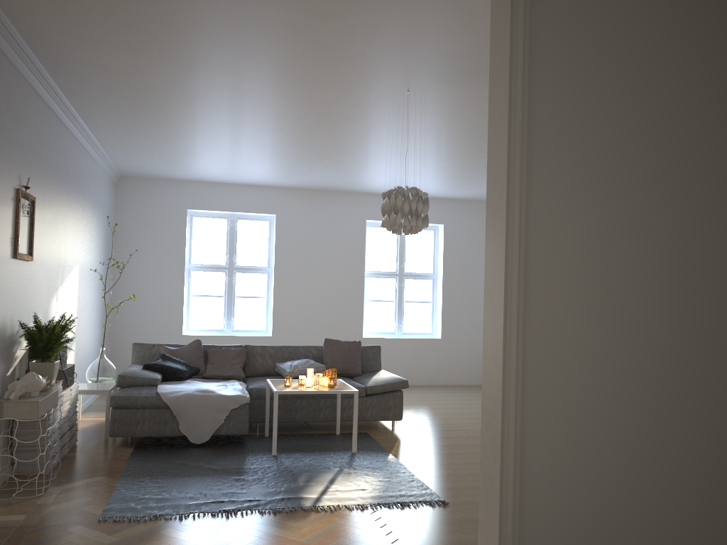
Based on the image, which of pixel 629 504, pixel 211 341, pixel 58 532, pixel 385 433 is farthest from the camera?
pixel 211 341

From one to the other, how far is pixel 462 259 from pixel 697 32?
7448mm

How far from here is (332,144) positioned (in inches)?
249

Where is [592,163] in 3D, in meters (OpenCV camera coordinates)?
(0.72, -0.37, 1.98)

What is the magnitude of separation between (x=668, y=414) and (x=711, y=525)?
0.40 m

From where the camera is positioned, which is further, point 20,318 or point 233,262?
point 233,262

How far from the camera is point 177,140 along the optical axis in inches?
249

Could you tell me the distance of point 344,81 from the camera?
4.48 metres

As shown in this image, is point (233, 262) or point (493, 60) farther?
point (233, 262)

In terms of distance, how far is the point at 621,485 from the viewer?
199 centimetres

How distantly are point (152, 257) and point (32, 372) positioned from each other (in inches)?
185

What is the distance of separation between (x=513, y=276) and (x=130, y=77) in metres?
3.68

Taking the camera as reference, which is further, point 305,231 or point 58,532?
point 305,231

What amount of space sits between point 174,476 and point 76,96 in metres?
3.06

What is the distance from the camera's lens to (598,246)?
1.98m

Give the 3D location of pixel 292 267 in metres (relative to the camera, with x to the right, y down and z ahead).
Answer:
(-1.01, -0.22, 8.89)

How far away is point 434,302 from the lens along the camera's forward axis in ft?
31.6

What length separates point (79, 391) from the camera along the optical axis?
5138mm

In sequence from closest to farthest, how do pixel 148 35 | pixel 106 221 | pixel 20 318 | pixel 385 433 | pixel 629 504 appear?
pixel 629 504, pixel 148 35, pixel 20 318, pixel 385 433, pixel 106 221

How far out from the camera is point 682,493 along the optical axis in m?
2.04

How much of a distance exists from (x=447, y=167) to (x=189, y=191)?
3.60 meters

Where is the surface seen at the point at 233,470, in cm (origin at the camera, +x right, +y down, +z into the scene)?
(-91, 133, 443)

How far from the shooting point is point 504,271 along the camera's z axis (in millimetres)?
1909
